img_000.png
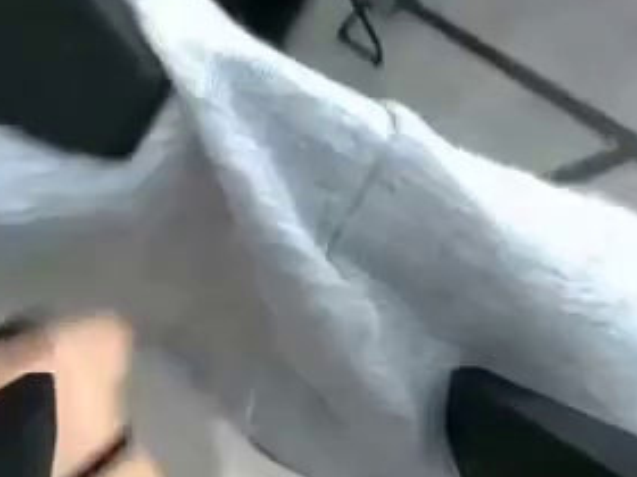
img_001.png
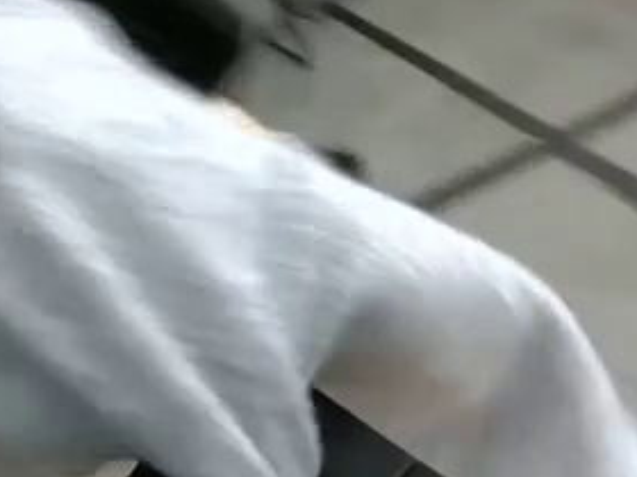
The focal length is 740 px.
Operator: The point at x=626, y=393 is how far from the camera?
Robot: 149 centimeters
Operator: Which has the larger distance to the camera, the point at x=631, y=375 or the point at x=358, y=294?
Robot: the point at x=631, y=375
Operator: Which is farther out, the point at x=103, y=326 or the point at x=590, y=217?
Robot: the point at x=590, y=217
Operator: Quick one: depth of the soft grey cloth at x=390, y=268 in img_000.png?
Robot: 10 centimeters
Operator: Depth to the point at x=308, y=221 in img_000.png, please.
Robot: 10 centimeters
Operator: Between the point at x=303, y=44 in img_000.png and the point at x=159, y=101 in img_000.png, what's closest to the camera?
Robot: the point at x=159, y=101 in img_000.png
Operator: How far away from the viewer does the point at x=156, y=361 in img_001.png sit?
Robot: 8 centimeters
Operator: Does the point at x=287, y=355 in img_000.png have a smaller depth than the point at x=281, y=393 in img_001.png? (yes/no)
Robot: no
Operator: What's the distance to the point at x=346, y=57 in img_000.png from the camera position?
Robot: 246 centimeters
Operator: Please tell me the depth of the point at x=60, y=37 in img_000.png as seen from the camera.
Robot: 9 centimeters
